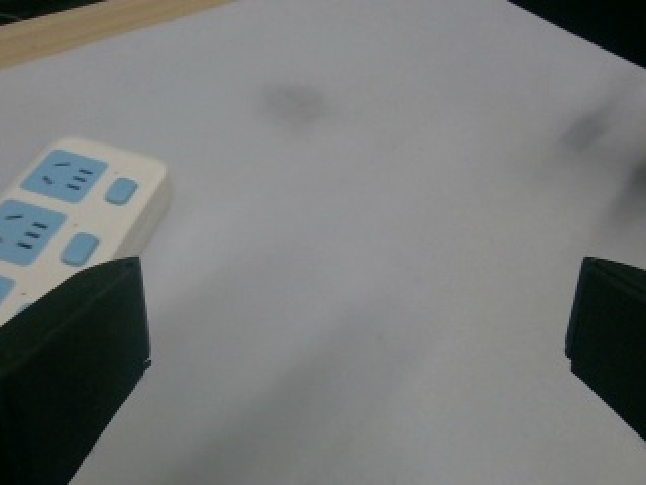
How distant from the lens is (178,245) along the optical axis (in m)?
0.263

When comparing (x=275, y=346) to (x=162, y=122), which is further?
(x=162, y=122)

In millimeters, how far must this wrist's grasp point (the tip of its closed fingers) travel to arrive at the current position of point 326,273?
156

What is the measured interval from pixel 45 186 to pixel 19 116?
109 mm

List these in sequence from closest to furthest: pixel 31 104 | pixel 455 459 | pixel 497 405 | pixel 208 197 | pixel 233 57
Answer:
pixel 455 459
pixel 497 405
pixel 208 197
pixel 31 104
pixel 233 57

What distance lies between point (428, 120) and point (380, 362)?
22.7 centimetres

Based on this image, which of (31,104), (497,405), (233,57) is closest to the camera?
(497,405)

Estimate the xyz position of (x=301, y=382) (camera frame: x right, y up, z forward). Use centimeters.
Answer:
(-1.1, -7.3, 22.7)

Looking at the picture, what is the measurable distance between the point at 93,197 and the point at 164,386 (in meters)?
0.109

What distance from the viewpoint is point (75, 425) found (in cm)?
6.6

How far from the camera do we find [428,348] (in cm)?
25.1

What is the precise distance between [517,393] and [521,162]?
202mm

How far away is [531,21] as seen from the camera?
0.528 m

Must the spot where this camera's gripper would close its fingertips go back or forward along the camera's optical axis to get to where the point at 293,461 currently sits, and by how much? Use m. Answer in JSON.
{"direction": "forward", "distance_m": 0.091}

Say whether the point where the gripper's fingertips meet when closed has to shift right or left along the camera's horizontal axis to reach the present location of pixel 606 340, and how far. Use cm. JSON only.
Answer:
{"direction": "right", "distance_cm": 4.3}

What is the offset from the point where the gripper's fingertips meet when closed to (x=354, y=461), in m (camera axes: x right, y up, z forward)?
(0.007, -0.098, 0.096)

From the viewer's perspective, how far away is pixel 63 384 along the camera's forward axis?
63 mm

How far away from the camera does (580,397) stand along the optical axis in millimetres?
249

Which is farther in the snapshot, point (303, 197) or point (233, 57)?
point (233, 57)

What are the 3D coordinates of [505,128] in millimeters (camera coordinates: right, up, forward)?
(162, 102, 391)

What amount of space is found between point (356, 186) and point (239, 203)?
0.279ft

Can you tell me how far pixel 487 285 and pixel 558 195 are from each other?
0.404ft

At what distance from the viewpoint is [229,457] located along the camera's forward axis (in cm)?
20.1

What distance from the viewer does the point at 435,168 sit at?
1.126 ft

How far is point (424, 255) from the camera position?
0.290m

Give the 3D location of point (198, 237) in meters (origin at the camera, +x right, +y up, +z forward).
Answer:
(-0.076, 0.003, 0.268)

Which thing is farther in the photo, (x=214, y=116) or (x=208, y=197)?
(x=214, y=116)
